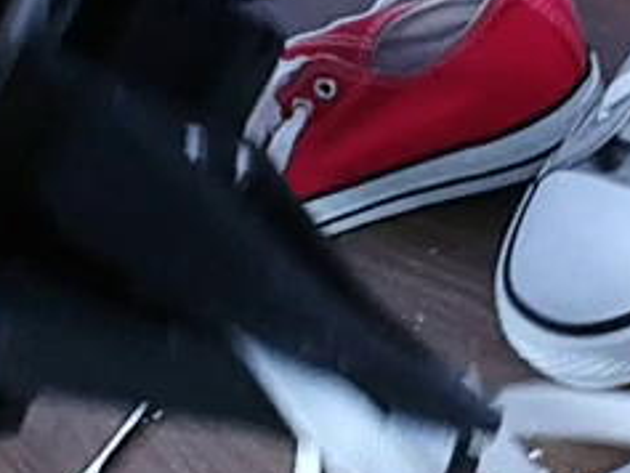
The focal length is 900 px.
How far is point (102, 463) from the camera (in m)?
0.354
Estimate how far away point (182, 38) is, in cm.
15.7
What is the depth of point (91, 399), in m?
0.123
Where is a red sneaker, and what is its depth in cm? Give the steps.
Location: (429, 102)
Edges: (387, 7), (461, 195)
Size in the image = √((461 − 387)² + (195 − 7)²) = 202 px
True size ≈ 8.0 cm
Distance from the camera = focal length × true size ÷ size in the image = 900 × 8.0 ÷ 202 = 35.6 cm
